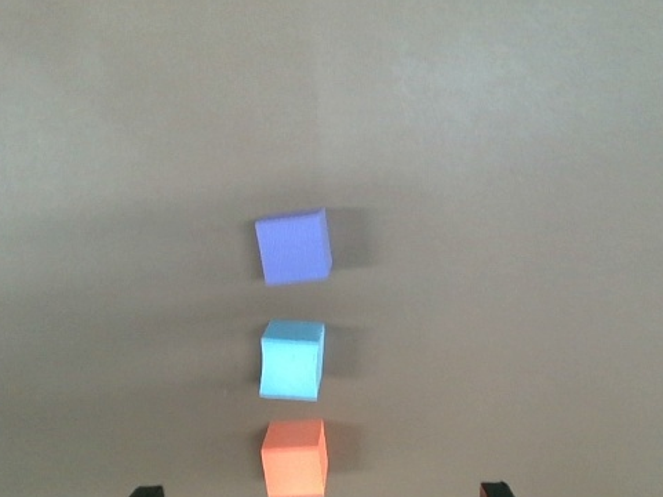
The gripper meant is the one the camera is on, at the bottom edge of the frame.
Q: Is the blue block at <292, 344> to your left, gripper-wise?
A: Yes.
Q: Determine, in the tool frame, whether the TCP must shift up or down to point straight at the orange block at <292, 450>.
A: down
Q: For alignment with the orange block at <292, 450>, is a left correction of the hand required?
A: Yes.
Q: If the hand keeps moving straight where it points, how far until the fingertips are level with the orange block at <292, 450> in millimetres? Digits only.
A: 386
